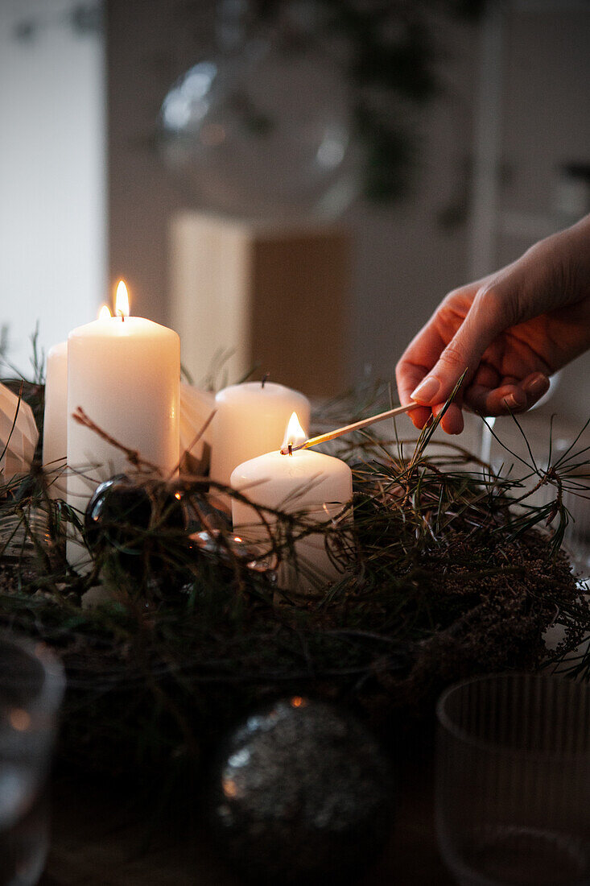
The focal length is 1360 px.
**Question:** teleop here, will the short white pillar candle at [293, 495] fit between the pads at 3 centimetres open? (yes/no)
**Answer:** No

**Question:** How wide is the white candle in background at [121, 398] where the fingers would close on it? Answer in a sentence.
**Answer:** Measured across, the white candle in background at [121, 398] comes to 6 centimetres.

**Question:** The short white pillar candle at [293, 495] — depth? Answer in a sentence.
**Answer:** Judging by eye, the short white pillar candle at [293, 495] is 70 centimetres from the camera.

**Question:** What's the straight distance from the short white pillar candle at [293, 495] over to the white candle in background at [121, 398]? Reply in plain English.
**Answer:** Straight-line distance, the short white pillar candle at [293, 495] to the white candle in background at [121, 398]: 10 centimetres.

